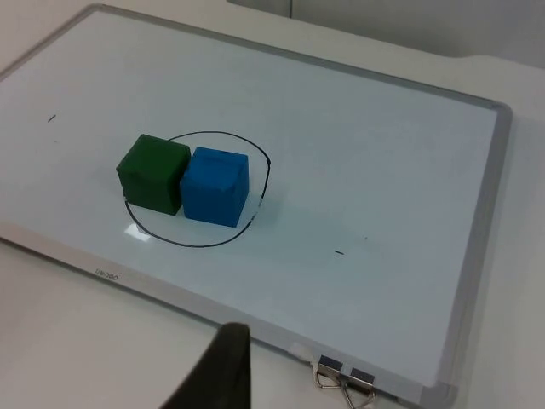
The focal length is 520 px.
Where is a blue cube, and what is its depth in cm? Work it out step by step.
Position in the image: (215, 185)
Opposite edges: (208, 221), (222, 151)
Apparent span = sqrt((222 - 208)^2 + (221 - 151)^2) = 71 px
Actual span: about 6.7 cm
Depth = focal length * actual span / apparent span = 520 * 6.7 / 71 = 49.1 cm
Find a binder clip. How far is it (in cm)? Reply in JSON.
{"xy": [344, 381], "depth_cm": 39.9}
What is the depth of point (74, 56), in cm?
67.3
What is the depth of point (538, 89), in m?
0.65
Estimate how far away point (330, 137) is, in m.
0.58
